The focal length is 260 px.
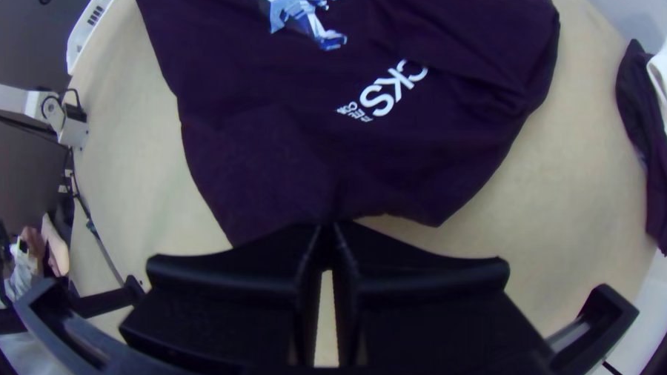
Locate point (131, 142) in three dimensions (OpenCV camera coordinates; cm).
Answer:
(-27.7, -5.1, 26.4)

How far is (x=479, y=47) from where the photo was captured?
155mm

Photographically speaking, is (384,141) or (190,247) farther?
(190,247)

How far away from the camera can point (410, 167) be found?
0.167 meters

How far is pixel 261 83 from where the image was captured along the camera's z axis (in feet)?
0.658

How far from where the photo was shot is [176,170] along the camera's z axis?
0.800 feet

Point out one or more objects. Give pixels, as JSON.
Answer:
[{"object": "cloth", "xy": [285, 156]}]

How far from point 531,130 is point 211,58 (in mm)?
317

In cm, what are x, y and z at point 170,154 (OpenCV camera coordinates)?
(-18.7, -3.2, 24.6)

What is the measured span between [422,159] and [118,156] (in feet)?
1.265

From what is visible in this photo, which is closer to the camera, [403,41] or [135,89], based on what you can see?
[403,41]

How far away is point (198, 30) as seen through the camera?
221 millimetres

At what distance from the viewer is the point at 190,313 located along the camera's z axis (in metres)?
0.034

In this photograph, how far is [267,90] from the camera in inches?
7.83

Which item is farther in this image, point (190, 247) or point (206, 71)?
point (190, 247)

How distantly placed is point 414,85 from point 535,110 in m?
0.127

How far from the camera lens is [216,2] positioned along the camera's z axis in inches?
8.76

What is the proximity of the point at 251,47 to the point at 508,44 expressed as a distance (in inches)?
9.28
